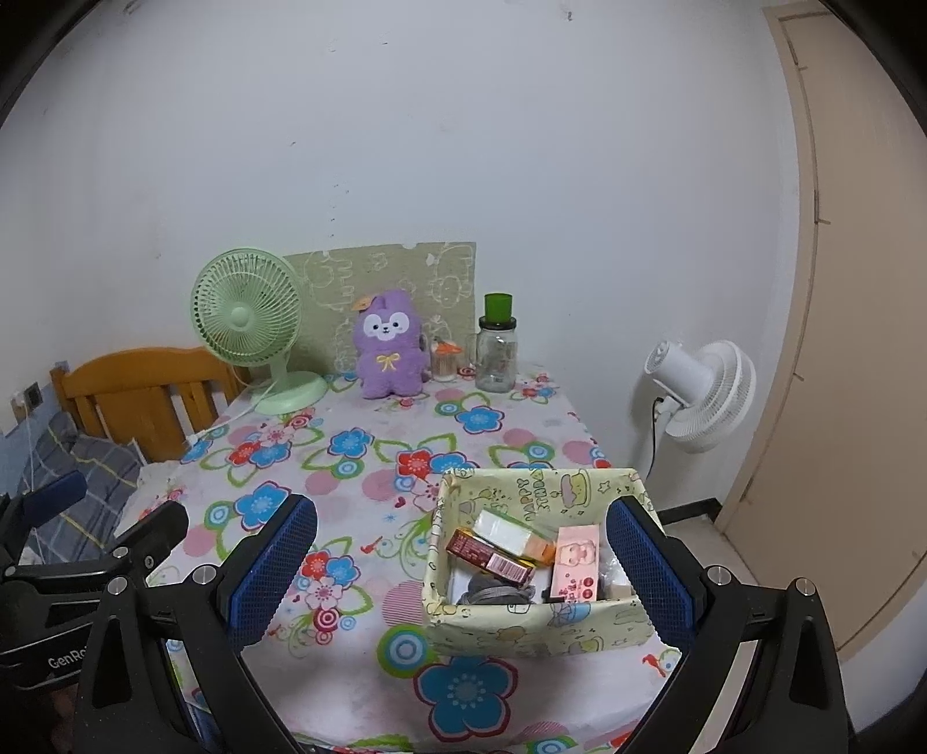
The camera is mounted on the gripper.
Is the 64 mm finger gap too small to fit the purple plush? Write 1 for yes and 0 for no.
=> 1
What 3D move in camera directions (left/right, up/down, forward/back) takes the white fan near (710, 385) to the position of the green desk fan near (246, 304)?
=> 911 mm left; 124 mm up; 178 mm back
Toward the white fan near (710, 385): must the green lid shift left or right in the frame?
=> Right
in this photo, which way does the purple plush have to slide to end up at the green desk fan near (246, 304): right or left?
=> Left
